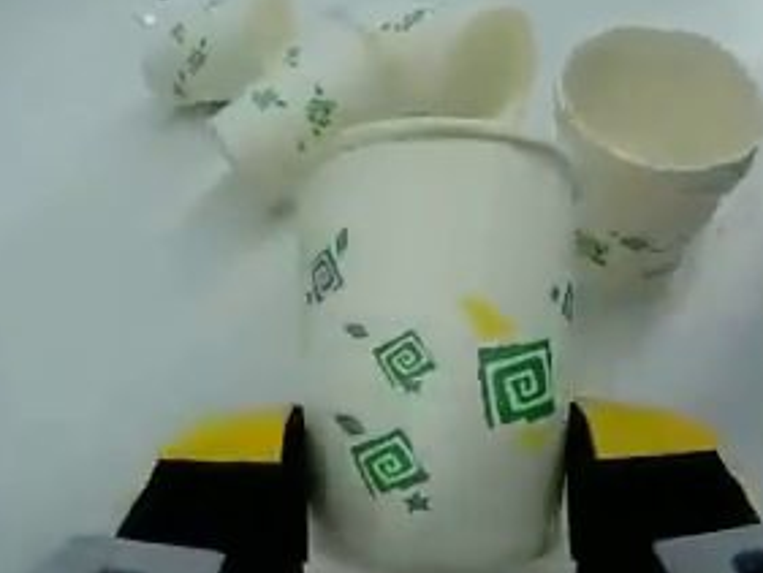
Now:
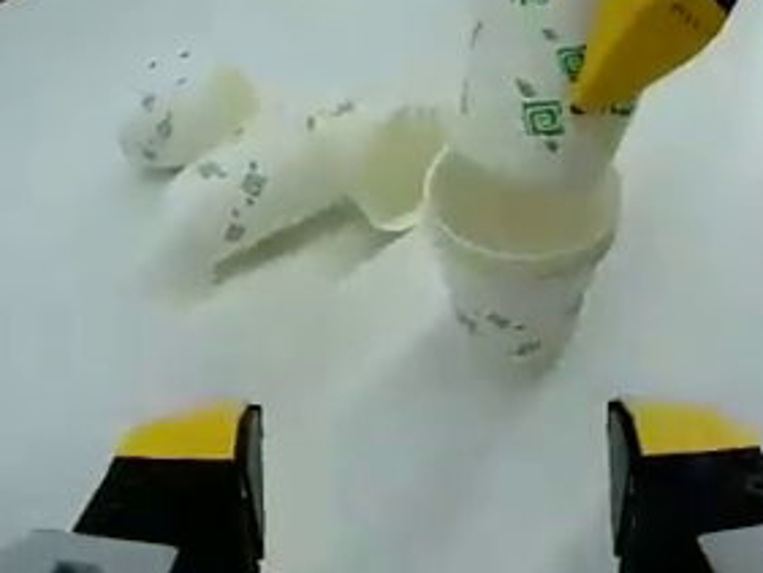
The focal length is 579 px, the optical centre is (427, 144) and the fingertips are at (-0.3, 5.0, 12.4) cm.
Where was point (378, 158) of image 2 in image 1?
[461, 70]
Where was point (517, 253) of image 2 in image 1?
[673, 167]
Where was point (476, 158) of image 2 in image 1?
[627, 63]
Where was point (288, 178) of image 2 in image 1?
[358, 101]
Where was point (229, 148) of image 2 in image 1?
[284, 72]
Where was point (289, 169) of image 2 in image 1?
[358, 91]
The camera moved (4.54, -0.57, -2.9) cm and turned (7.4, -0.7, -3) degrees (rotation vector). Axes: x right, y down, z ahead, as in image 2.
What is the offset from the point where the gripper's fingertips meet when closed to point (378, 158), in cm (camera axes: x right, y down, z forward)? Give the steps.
Match in image 1: (461, 70)
Lens distortion: small
Corrected for the turn = (461, 70) rotated by (-7.4, 0.7, 3) degrees = (470, 147)
Shift in x = 470 - 378 = 92 px
Pixels from centre = 470 - 427 = 43 px
Depth = (focal length × move right - pixels from centre × move ahead) / shift = (579 × 4.54 - 43 × (-2.9)) / 92 = (2628.66 - (-124.7)) / 92 = 2753.36 / 92 = 29.9 cm
Right of the camera = (x - centre x) × depth / focal length = (378 - 427) × 29.9 / 579 = -2.5 cm
Down from the camera = (y - centre y) × depth / focal length = (158 - 144) × 29.9 / 579 = 0.7 cm
Offset = (right, down, depth) - fingertips = (-2.5, 0.7, 29.9) - (-0.3, 5.0, 12.4) = (-2.2, -4.3, 17.5) cm
Would the fingertips close on that exact spot? no
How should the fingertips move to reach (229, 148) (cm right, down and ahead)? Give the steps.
Match in image 1: (284, 72)
Lens distortion: too large to triangulate
Depth by eye ≈ 30.1 cm
Right of the camera ≈ -10.7 cm
Down from the camera ≈ 0.2 cm
Offset = (right, down, depth) - fingertips = (-10.7, 0.2, 30.1) - (-0.3, 5.0, 12.4) = (-10.4, -4.8, 17.7) cm
Would the fingertips close on that exact spot? no
